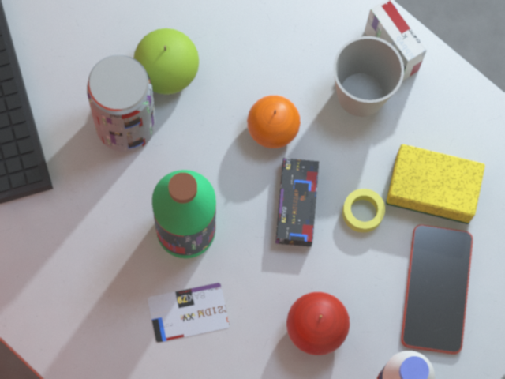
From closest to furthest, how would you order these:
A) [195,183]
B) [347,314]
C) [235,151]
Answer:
[195,183] < [347,314] < [235,151]

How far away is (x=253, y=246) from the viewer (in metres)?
1.583

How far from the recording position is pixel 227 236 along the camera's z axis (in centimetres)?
158.5

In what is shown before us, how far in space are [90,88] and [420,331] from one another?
0.464 m

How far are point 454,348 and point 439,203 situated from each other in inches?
6.57

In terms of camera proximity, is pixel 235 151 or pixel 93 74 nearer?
pixel 93 74

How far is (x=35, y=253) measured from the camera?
1.573 metres

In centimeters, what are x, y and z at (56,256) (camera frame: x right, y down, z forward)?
(-22.7, 7.7, 157.3)

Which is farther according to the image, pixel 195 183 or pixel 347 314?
pixel 347 314

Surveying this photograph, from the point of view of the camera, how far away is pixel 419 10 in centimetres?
236.4

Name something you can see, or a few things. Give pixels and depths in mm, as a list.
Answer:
- jar (121, 103): 1477 mm
- box (396, 35): 1590 mm

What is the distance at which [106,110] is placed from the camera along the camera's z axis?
148.2cm

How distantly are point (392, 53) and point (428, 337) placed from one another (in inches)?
12.98

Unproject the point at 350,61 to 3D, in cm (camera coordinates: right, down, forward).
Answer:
(11.6, -15.2, 160.9)

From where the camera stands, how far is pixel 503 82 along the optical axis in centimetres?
233.1

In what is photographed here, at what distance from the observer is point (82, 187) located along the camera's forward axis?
1.597 meters

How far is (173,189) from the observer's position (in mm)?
1414

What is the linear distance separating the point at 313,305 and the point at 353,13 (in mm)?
387
